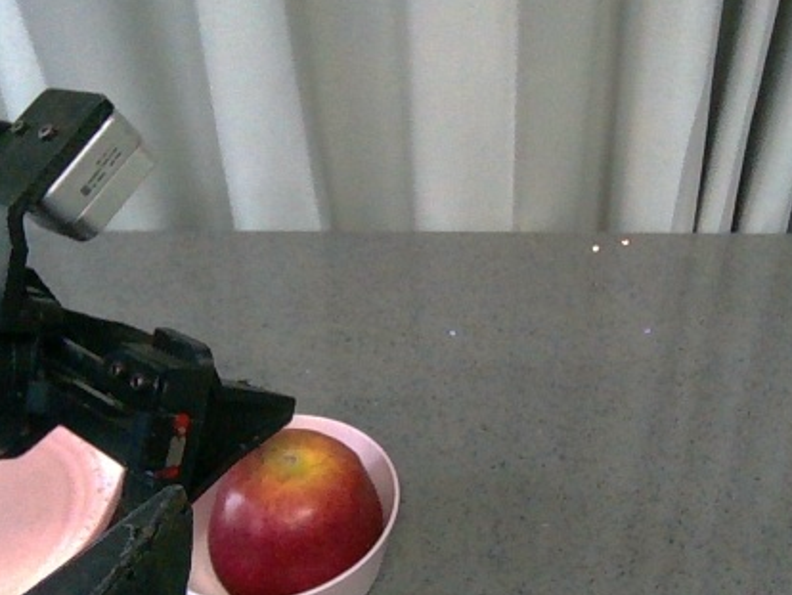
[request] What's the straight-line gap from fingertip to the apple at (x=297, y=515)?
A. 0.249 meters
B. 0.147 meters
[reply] A.
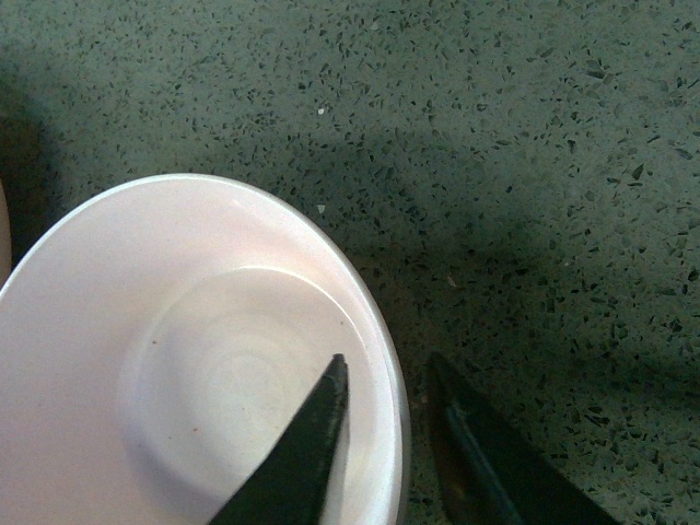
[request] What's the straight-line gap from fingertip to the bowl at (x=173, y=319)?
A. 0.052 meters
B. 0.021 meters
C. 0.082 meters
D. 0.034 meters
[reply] C.
